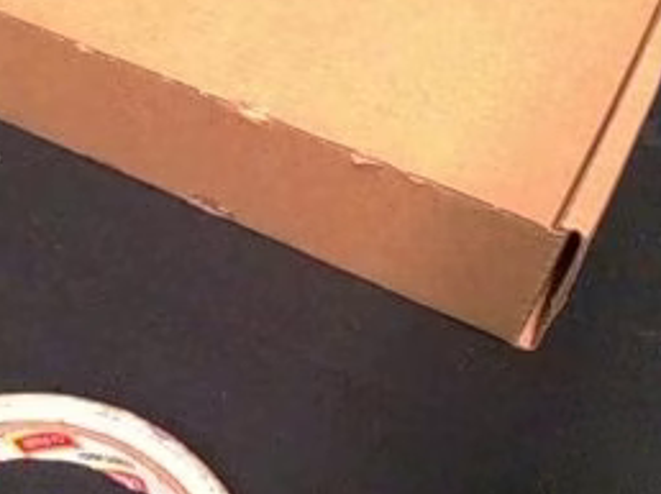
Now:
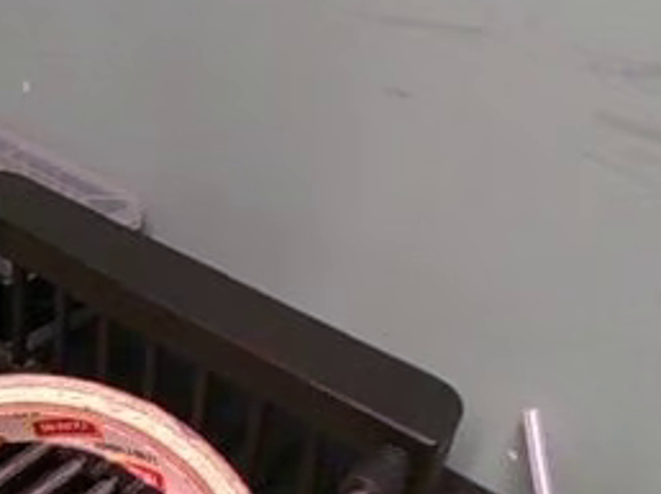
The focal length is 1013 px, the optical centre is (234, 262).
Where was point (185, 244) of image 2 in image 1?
out of view
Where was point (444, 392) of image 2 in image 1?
out of view
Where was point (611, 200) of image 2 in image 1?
out of view
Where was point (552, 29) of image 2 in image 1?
out of view
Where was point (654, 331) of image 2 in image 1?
out of view
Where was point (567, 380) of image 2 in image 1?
out of view
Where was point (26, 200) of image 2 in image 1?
out of view
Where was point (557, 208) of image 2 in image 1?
out of view
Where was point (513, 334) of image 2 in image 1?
out of view
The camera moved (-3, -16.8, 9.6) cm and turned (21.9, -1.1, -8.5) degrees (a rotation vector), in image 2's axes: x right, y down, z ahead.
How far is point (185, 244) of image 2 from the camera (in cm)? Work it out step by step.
Match in image 1: out of view, so can't triangulate
Depth by eye ~ 48.5 cm
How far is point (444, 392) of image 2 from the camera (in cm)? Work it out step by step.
Match in image 1: out of view, so can't triangulate
Depth by eye ~ 31.4 cm
